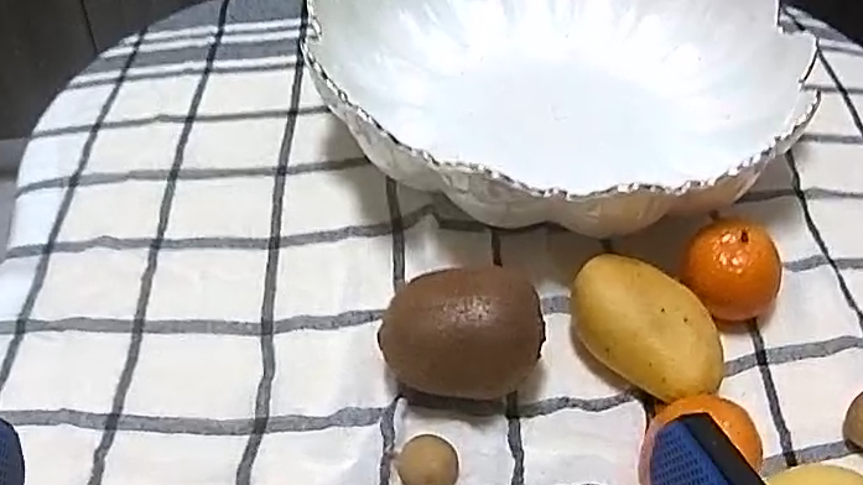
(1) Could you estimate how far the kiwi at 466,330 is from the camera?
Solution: about 275 millimetres
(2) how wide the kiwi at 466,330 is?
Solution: about 63 millimetres
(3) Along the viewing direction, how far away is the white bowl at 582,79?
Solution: about 454 millimetres
